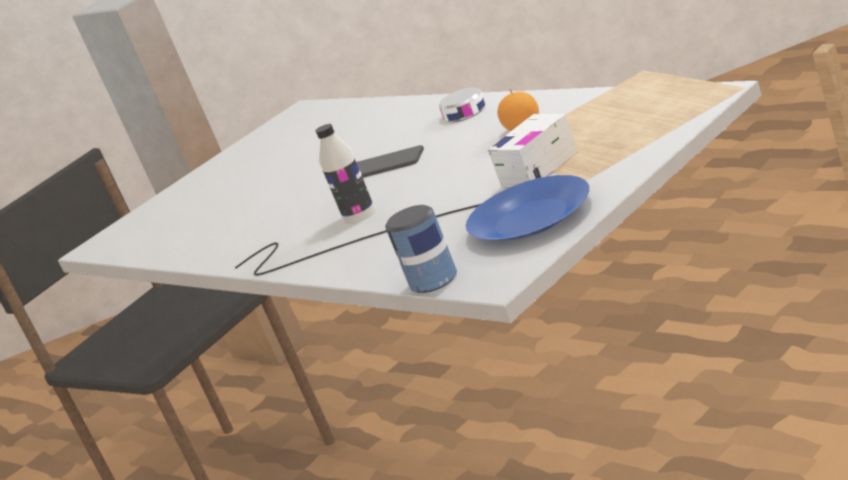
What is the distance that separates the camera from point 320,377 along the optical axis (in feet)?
12.949

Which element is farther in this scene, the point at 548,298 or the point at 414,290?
the point at 548,298

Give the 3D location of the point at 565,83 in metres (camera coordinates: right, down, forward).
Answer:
(0.476, -0.527, 4.845)

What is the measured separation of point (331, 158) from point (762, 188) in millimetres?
1979

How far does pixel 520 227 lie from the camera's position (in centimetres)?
215.7

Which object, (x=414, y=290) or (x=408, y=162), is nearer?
(x=414, y=290)

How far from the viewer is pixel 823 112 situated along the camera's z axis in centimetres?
433.4

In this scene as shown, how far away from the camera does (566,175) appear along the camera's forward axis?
2223mm

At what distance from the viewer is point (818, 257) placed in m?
3.570

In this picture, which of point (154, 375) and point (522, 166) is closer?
point (522, 166)

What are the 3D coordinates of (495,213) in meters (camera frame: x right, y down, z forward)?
(0.110, -0.041, 2.224)

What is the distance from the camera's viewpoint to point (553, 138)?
91.01 inches

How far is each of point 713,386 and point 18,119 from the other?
2506 mm

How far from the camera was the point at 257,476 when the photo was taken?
358.5 cm

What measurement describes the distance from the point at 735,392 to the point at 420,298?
1.319 m

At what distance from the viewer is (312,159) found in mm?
2804

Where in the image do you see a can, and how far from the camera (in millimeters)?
(421, 248), 2044 millimeters

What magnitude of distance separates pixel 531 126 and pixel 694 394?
1122 mm
